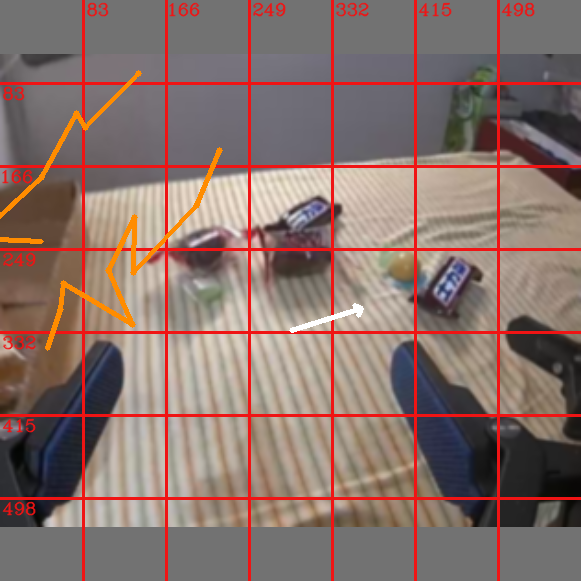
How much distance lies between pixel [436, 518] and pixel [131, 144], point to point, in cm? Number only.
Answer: 80.1
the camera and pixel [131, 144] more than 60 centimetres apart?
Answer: yes
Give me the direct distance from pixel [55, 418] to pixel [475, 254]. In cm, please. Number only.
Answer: 35.6
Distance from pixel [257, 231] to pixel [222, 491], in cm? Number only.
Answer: 19.7
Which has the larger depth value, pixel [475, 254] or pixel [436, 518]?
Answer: pixel [475, 254]
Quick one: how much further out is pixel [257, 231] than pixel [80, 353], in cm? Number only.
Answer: 7.7
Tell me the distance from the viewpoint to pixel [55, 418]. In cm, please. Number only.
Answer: 7.5
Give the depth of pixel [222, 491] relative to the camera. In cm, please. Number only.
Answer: 18.2
